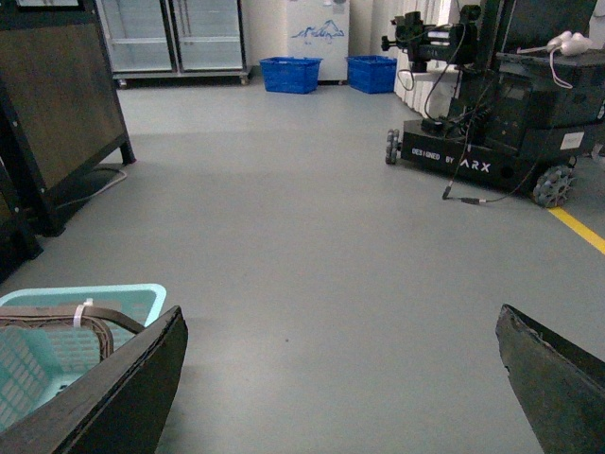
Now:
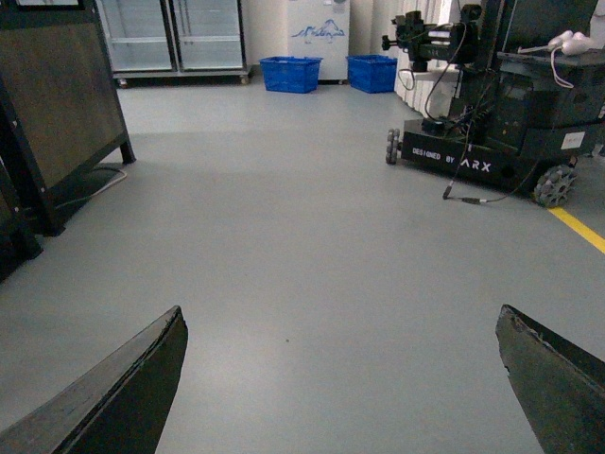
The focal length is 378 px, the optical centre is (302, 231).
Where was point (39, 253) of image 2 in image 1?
[39, 253]
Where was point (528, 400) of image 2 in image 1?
on the gripper
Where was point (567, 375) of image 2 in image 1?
on the gripper
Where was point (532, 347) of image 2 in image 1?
on the gripper
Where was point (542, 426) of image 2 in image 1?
on the gripper
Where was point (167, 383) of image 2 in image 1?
on the gripper
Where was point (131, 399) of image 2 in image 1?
on the gripper
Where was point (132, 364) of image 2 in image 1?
on the gripper
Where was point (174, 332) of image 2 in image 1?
on the gripper
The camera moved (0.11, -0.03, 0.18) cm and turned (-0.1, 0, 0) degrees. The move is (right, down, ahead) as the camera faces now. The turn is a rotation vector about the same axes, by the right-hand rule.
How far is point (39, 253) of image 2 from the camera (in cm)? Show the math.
Match in image 1: (39, 253)
Lens distortion: small
Corrected for the turn = (39, 253) rotated by (0.1, 0, 0) degrees = (39, 252)
Disparity in y = 252 - 253 = -1 px, too small to triangulate
Depth ≈ 113.3 cm
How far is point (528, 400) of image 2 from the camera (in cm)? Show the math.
Match in image 1: it moves with the camera, so can't triangulate
Depth ≈ 8.5 cm
